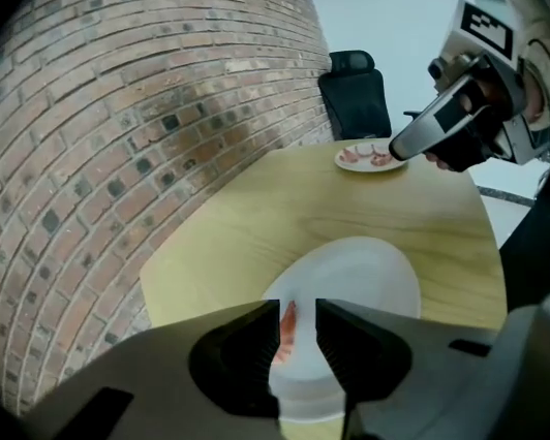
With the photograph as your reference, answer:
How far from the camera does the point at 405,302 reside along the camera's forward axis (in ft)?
0.285

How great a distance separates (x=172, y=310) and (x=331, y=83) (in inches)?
50.37

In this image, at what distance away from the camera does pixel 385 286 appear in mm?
107

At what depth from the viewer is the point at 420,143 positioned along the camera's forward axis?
97mm

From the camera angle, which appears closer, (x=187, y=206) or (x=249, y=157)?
(x=187, y=206)

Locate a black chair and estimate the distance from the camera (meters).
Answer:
(356, 92), 0.790 meters

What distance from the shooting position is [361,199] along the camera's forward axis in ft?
0.676

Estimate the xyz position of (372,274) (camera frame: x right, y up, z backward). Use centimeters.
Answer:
(8.9, -5.0, -12.1)

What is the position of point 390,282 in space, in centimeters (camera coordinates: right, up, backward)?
(9.7, -5.4, -10.6)

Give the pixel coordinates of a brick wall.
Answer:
(120, 144)

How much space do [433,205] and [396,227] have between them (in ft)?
0.233

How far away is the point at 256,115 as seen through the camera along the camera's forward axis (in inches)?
21.42

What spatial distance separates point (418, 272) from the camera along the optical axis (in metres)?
0.105

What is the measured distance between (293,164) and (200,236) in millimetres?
289

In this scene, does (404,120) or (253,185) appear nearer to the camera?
(253,185)

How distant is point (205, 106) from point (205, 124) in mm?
57

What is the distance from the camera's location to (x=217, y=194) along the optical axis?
46.9 cm

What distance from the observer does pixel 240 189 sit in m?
0.417

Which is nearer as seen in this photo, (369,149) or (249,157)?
(369,149)
